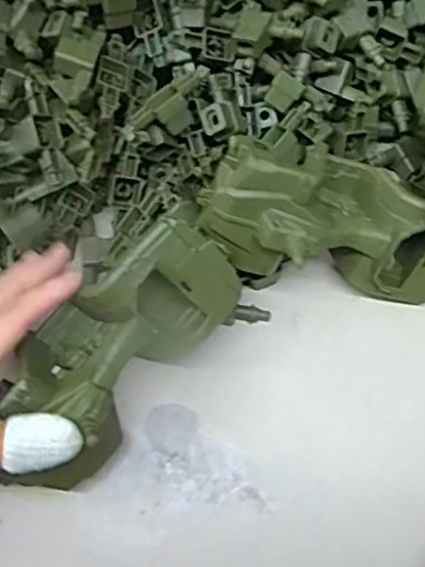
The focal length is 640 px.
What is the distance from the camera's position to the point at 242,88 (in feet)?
1.48

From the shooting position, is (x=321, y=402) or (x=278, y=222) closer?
(x=278, y=222)

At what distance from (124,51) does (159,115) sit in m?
0.06

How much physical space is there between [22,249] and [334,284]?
215 mm

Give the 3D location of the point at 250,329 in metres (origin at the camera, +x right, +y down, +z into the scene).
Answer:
(0.027, 0.032, 0.449)

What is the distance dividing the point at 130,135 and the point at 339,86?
0.519 ft

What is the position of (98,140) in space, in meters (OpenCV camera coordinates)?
(-0.077, -0.097, 0.441)

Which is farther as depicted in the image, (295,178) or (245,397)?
(245,397)

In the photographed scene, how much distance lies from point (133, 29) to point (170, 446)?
0.922 ft

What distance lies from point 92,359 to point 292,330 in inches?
5.56

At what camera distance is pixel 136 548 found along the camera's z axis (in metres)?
0.40

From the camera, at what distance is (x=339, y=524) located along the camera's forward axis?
402 millimetres

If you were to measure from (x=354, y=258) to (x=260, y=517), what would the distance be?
0.18m

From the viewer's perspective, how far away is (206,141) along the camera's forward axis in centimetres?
44.3

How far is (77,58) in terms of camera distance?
0.42m

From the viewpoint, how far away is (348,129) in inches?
17.53

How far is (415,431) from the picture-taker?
418 millimetres

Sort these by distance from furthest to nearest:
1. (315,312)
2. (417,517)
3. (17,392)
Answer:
1. (315,312)
2. (417,517)
3. (17,392)

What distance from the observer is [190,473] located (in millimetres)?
417

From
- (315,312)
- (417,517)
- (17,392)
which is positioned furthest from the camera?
(315,312)

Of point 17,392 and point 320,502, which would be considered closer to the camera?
point 17,392

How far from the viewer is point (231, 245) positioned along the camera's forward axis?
38.4 cm

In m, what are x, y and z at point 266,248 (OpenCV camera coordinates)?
(0.033, -0.021, 0.383)
